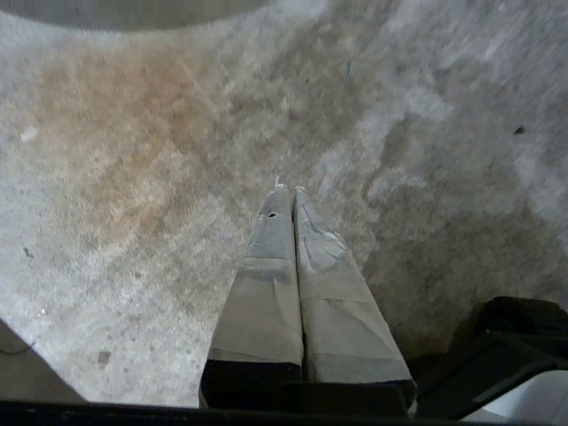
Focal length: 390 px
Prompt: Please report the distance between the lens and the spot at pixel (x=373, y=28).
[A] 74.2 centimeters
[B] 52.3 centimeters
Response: B

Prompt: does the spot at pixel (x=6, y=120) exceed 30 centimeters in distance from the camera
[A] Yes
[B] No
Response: A

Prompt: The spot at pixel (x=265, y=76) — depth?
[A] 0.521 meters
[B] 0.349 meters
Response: A

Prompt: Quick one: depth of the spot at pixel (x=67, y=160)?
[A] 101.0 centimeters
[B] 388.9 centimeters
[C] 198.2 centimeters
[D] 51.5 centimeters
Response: D

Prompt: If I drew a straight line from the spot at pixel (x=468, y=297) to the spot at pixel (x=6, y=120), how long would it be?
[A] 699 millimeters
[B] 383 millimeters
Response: A

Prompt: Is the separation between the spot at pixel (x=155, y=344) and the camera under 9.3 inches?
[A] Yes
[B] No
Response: B

